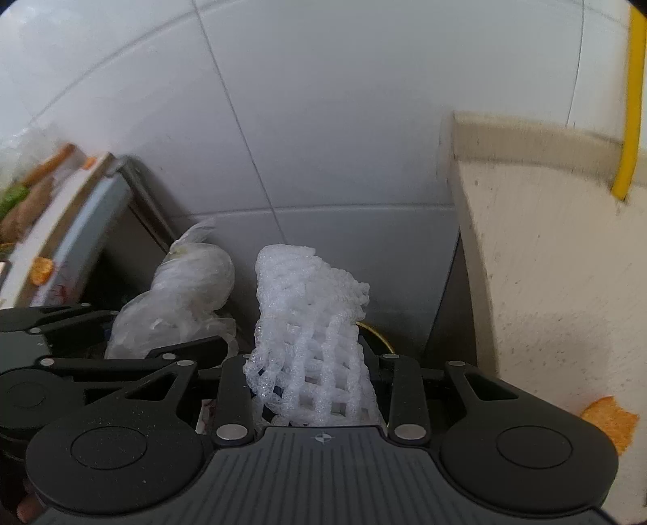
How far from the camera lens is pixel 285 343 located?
0.278ft

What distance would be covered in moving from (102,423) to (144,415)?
0.42 inches

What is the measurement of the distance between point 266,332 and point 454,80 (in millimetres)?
242

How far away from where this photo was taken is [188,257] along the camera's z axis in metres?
0.17

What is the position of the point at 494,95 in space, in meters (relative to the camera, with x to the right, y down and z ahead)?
(0.147, -0.153, 0.195)

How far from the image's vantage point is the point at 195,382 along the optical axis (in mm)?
75

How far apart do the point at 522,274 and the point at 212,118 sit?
29.5cm

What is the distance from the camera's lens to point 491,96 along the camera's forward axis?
0.646 ft

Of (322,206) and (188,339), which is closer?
(188,339)

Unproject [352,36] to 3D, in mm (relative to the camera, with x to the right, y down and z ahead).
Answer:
(22, -182, 179)

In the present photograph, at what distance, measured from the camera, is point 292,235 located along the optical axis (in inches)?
15.28

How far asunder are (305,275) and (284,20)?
0.690 ft

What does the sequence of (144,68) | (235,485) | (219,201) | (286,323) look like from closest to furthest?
(235,485) < (286,323) < (144,68) < (219,201)

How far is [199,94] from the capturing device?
23.1 cm

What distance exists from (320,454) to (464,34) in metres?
0.27

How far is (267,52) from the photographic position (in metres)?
0.20

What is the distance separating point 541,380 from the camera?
12.5cm

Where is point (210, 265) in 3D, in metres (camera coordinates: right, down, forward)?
(-0.068, -0.005, 0.176)

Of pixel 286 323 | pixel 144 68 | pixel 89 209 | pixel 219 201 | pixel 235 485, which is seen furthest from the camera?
pixel 219 201

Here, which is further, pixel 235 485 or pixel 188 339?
pixel 188 339

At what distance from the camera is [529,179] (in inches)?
8.43

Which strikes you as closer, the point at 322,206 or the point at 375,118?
the point at 375,118

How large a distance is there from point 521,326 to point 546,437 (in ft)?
0.40
